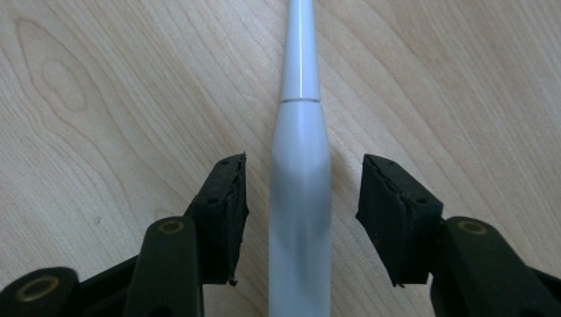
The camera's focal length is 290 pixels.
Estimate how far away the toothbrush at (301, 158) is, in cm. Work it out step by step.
Physical size: about 1.8 cm
Edges: (273, 158), (328, 158)
Size in the image = 328 - 273 = 55 px
Distance = focal length * physical size / size in the image = 290 * 1.8 / 55 = 9.5 cm
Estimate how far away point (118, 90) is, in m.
0.12
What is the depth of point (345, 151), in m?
0.13
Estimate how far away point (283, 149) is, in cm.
8.9
